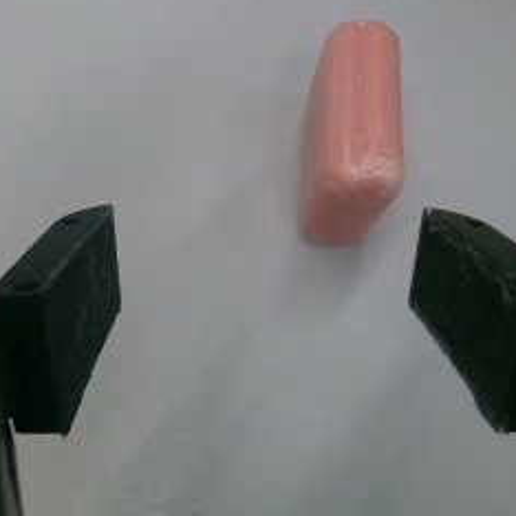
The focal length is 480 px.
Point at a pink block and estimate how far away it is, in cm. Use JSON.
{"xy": [353, 131], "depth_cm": 16.5}
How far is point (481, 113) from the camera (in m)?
0.236
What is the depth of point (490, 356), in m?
0.082
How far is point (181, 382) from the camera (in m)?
0.183
